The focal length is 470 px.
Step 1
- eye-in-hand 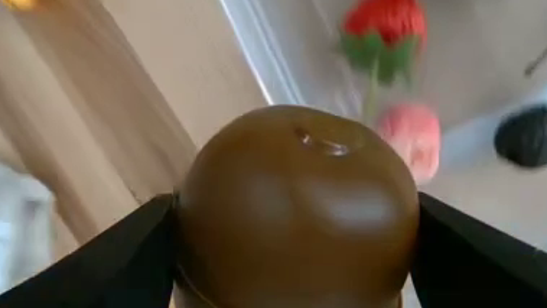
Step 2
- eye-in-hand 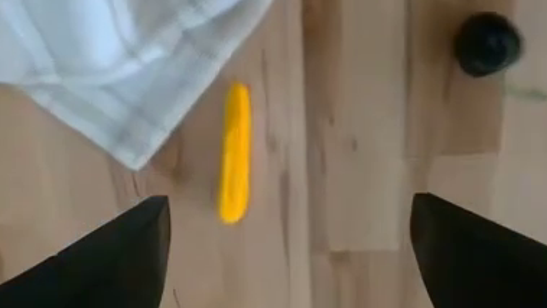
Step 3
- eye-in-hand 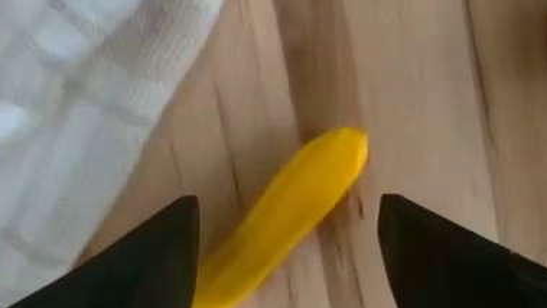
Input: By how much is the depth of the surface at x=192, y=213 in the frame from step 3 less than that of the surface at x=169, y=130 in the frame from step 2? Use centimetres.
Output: 11.1cm
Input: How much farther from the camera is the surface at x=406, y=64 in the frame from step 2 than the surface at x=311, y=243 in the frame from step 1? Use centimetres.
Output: 12.1cm
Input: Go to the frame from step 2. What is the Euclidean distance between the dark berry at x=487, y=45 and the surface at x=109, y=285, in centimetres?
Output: About 16.9cm
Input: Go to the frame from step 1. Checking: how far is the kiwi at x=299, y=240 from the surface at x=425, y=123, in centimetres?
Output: About 13.0cm
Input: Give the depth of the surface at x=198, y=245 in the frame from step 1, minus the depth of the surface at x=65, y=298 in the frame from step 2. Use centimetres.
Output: 2.8cm
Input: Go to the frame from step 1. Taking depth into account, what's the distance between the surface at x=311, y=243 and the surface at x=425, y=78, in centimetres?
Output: About 14.1cm
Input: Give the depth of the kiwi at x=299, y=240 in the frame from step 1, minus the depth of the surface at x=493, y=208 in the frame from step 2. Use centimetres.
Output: -14.6cm
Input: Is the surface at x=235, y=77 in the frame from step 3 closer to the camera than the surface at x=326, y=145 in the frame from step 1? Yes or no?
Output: No
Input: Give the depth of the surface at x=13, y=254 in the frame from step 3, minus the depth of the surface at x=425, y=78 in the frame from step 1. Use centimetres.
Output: -9.2cm
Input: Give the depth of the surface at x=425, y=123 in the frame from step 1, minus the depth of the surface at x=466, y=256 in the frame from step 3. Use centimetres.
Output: 12.1cm
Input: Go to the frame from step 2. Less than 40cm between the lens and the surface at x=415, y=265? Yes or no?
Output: Yes
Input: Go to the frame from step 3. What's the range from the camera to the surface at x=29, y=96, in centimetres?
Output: About 9.6cm
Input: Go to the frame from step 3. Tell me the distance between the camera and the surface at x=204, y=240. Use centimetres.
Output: About 11.8cm
